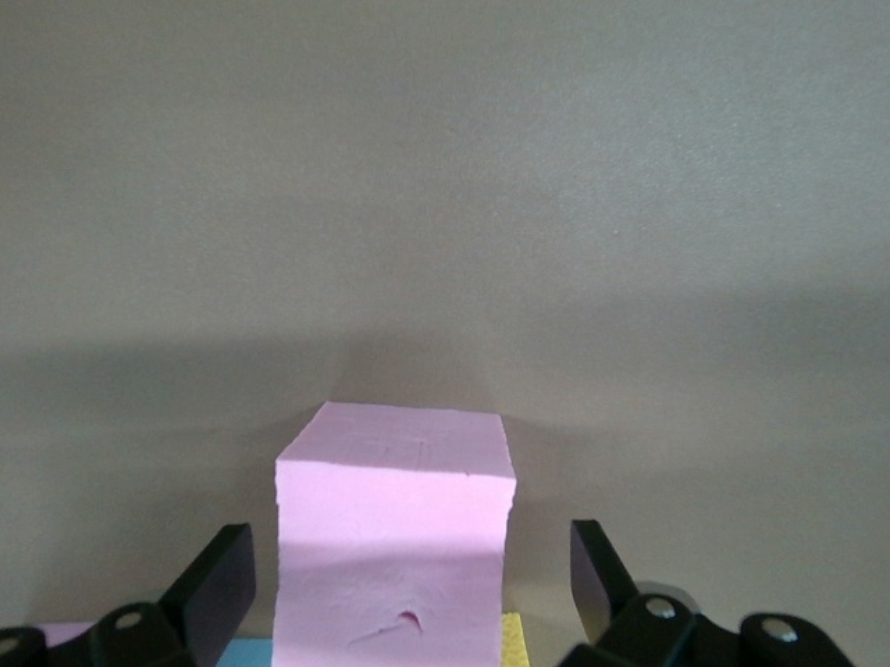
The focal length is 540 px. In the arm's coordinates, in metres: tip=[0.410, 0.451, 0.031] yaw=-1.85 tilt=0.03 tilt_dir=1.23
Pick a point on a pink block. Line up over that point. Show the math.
Pink block: pixel (395, 549)
Where the gripper would land: (412, 531)
Offset right in the image ≈ -0.002 m
Offset up in the image ≈ 0.009 m (as if seen from straight overhead; perspective puts the point's pixel below the landing spot)
Image right, in the arm's axes = (cos(yaw), sin(yaw)) = (cos(-1.85), sin(-1.85)) = (-0.276, -0.961)
Image up, in the arm's axes = (-sin(yaw), cos(yaw)) = (0.961, -0.276)
Move = offset right × image right + offset up × image up = -0.002 × (-0.276, -0.961) + 0.009 × (0.961, -0.276) = (0.009, -0.001) m
Target = tip + move = (0.410, 0.451) + (0.009, -0.001) = (0.419, 0.450) m
Distance to move = √(0.009² + (-0.001)²) = 0.009 m
Lined up before the move (within 0.02 m)? 0.009 < 0.02, so yes
